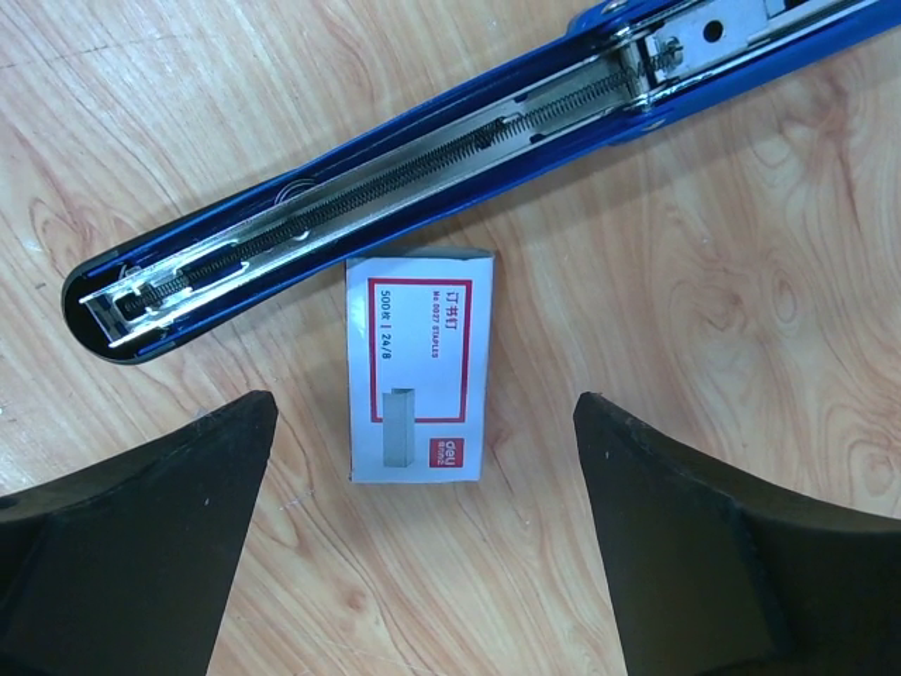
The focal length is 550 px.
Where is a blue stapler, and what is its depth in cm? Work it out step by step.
Location: (637, 66)
Endpoints: (452, 90), (498, 193)
Size in the image = √((498 − 452)² + (193 − 90)²) = 113 px
Real size ≈ 2.4 cm
Distance = focal length × real size ÷ size in the image = 550 × 2.4 ÷ 113 = 11.7 cm
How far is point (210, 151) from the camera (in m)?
0.142
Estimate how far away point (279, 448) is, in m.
0.174
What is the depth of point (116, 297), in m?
0.129
